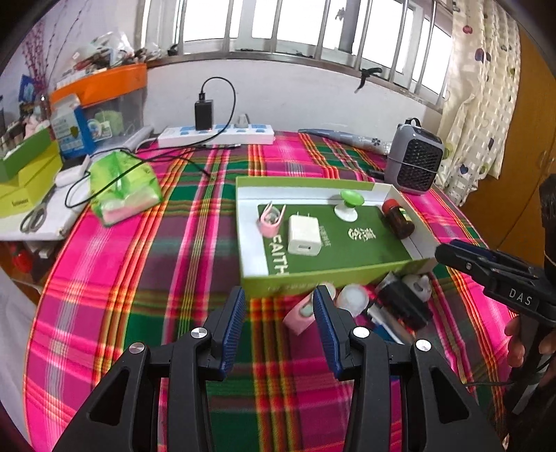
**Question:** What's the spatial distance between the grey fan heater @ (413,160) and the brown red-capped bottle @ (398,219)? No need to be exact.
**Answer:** ~15 cm

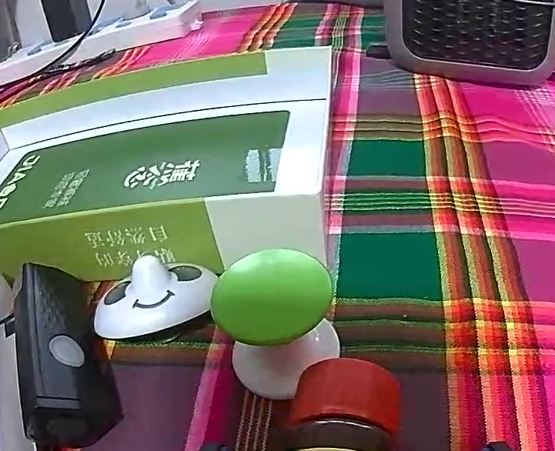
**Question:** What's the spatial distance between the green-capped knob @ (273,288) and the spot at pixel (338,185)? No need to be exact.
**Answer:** ~10 cm

